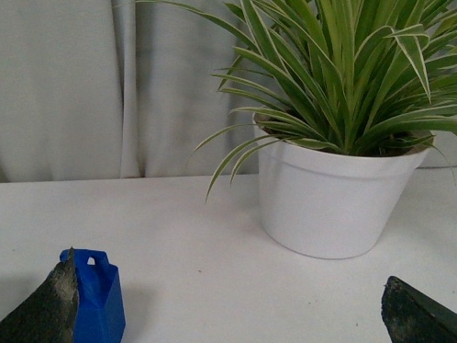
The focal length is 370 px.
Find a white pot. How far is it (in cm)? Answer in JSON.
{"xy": [330, 193], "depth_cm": 34.7}
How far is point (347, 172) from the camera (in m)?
0.32
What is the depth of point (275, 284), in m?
0.37
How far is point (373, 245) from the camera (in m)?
0.41
